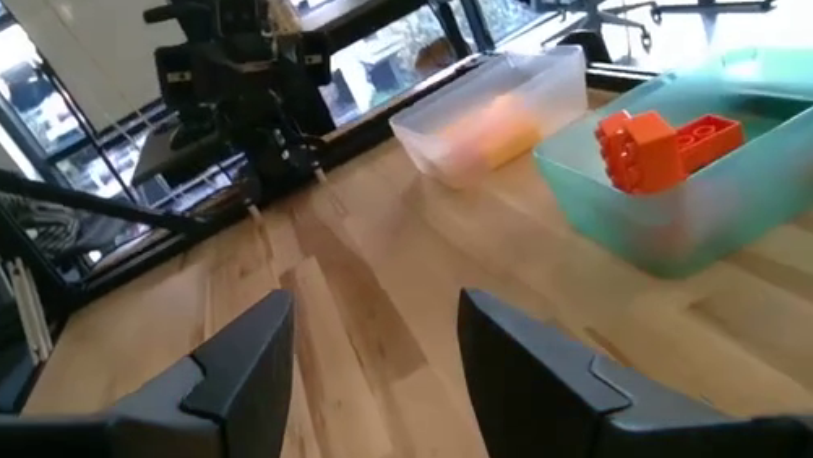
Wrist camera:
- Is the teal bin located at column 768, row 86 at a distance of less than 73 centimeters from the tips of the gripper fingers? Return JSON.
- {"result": true}
